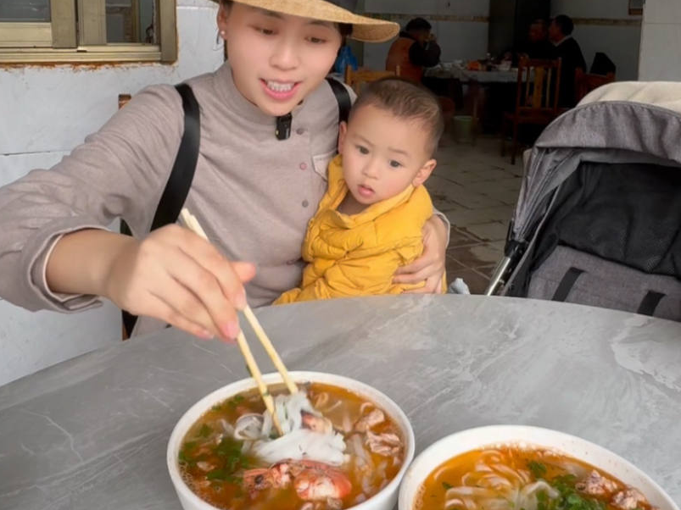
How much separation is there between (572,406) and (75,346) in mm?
1939

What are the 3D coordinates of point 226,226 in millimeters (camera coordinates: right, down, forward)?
(-271, -68, 1704)

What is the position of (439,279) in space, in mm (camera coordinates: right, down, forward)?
(264, 64, 1869)

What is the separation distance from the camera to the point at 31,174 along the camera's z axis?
119 cm

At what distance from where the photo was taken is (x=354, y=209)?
1.87 metres

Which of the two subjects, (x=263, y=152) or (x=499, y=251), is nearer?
(x=263, y=152)

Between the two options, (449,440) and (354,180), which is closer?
(449,440)

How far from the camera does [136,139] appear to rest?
1451 mm

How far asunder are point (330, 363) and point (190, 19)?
5.29ft

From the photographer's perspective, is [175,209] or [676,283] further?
[676,283]

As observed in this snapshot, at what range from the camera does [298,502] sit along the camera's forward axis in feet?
2.44

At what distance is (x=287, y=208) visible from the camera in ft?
5.76

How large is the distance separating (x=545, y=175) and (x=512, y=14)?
9.82 m

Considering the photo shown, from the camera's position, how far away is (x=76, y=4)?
7.49 ft

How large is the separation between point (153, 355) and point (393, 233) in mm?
754

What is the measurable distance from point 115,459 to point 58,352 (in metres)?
1.71

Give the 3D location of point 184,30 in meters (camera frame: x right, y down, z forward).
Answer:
(-0.53, -0.76, 2.42)

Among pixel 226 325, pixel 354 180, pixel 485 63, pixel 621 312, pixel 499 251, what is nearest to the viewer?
pixel 226 325

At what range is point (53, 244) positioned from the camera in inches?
39.0

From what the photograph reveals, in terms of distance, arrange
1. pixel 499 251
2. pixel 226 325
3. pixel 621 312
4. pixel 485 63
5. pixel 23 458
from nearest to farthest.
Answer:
pixel 226 325
pixel 23 458
pixel 621 312
pixel 499 251
pixel 485 63

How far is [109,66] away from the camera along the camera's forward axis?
2352mm

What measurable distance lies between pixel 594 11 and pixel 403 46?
349cm

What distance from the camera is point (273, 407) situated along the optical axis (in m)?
0.86
